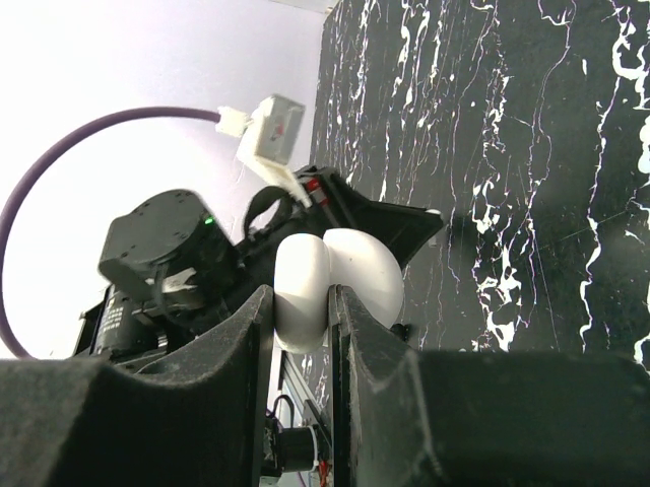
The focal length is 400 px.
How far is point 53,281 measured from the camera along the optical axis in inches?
29.57

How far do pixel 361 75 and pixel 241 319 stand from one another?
1.821ft

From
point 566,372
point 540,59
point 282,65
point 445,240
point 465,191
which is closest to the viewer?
point 566,372

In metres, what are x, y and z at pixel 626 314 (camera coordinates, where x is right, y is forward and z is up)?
(0.150, 0.197, -0.033)

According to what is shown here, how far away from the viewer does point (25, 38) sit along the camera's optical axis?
2.284 ft

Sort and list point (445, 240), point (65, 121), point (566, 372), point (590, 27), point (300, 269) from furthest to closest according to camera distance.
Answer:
point (65, 121) → point (445, 240) → point (590, 27) → point (300, 269) → point (566, 372)

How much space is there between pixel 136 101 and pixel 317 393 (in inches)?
24.91

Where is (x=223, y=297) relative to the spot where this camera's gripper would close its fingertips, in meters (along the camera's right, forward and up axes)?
(-0.060, 0.119, -0.017)

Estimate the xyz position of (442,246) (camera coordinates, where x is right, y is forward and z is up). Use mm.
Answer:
(103, 353, 1)

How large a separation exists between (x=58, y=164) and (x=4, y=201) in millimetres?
112

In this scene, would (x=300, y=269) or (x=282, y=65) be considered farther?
(x=282, y=65)

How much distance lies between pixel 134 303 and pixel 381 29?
467 millimetres

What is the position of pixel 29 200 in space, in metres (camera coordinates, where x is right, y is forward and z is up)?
(-0.543, 0.726, 0.086)

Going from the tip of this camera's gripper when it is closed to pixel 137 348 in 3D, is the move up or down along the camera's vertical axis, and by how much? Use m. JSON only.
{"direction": "down", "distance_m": 0.052}

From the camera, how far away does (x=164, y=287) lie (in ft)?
0.78

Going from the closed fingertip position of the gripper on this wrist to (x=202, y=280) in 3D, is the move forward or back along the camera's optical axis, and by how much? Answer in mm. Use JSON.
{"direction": "forward", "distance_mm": 90}

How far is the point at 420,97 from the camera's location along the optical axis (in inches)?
16.17

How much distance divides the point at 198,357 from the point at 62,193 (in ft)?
2.68

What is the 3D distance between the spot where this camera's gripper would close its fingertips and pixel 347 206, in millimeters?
149

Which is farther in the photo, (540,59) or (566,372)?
(540,59)

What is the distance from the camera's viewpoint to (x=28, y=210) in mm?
727

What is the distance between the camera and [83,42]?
2.363 feet

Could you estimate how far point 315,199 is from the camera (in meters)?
0.27

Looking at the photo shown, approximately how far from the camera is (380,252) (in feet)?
0.51

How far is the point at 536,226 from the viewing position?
255 mm

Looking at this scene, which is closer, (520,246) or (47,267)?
(520,246)

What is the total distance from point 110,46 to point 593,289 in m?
0.85
